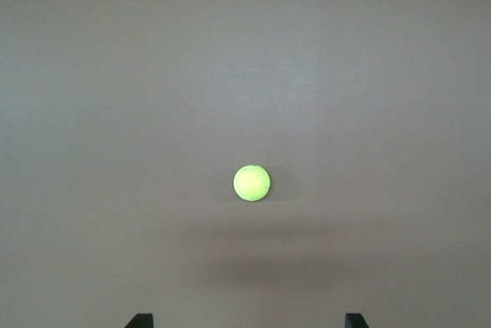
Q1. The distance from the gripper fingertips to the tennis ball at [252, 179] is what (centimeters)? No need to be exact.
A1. Approx. 42 centimeters.

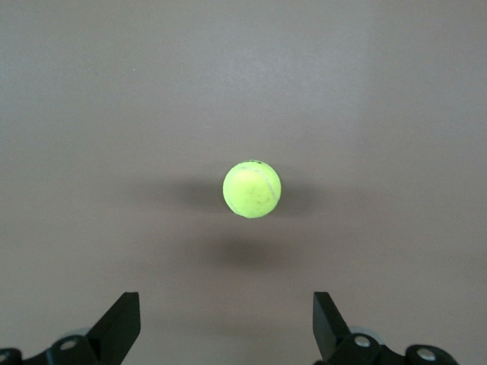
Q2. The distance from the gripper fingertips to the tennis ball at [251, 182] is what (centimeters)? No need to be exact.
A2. Approx. 16 centimeters.

